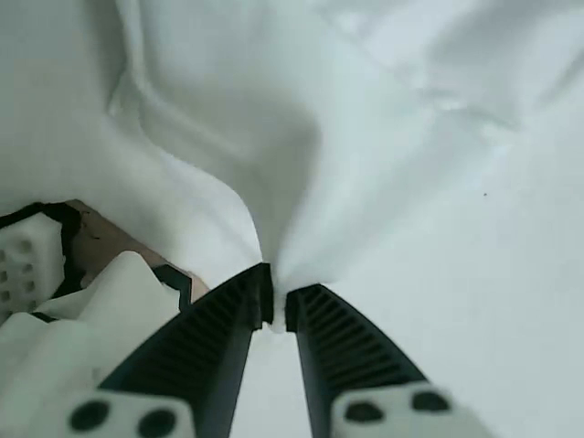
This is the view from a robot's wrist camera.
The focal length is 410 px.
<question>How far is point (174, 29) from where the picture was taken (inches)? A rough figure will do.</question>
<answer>6 inches</answer>
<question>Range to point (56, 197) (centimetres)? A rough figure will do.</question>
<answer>16 centimetres</answer>
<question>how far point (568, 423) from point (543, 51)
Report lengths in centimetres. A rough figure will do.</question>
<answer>20 centimetres</answer>
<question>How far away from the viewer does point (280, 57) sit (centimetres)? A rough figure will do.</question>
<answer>14 centimetres</answer>
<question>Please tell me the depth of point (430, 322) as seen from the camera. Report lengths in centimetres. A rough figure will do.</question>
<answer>19 centimetres</answer>
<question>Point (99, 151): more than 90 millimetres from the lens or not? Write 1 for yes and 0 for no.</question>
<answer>1</answer>
